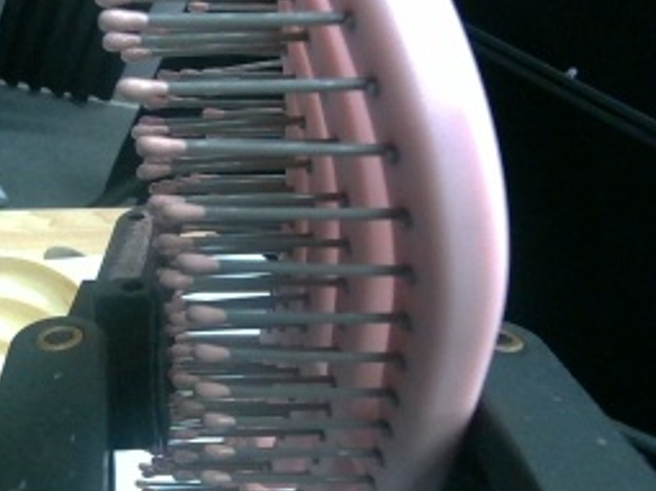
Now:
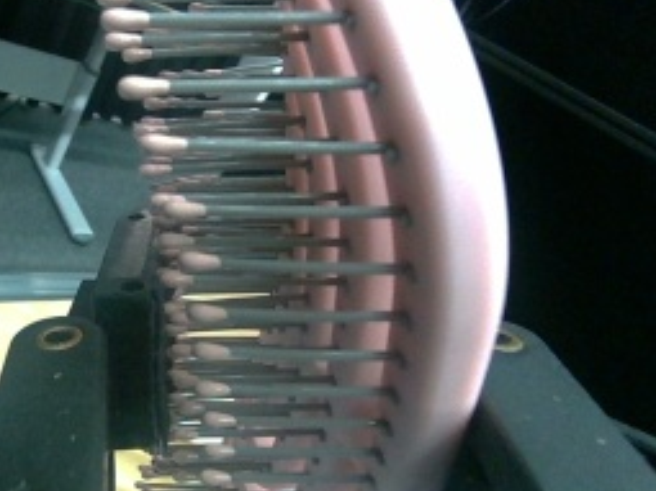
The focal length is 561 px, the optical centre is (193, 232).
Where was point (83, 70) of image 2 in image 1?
out of view
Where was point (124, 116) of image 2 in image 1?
[31, 82]
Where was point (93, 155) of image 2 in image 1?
[2, 121]
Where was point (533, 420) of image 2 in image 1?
on the gripper
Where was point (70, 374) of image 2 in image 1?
on the gripper
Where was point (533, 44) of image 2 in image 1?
out of view
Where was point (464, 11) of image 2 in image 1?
out of view
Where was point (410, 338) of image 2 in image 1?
on the gripper
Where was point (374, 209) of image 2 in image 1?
on the gripper
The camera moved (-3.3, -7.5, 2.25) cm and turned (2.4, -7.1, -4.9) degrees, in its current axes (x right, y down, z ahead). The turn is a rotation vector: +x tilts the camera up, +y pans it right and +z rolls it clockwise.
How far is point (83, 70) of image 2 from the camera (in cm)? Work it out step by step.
Same point in image 1: out of view, so can't triangulate
Depth by eye ≈ 169.4 cm
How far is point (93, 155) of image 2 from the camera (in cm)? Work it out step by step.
Same point in image 1: (2, 121)
Lens distortion: small
With the camera's turn undone = (2, 121) rotated by (-2.4, 7.1, 4.9) degrees = (87, 136)
Disparity in y = 136 - 155 = -19 px
Pixels from centre = 136 - 232 = -96 px
Depth = (focal length * move down - pixels from centre * move ahead) / disparity = (561 * (-7.5) - (-96) * 2.25) / (-19) = (-4207.5 - (-216)) / (-19) = -3991.5 / (-19) = 210.1 cm
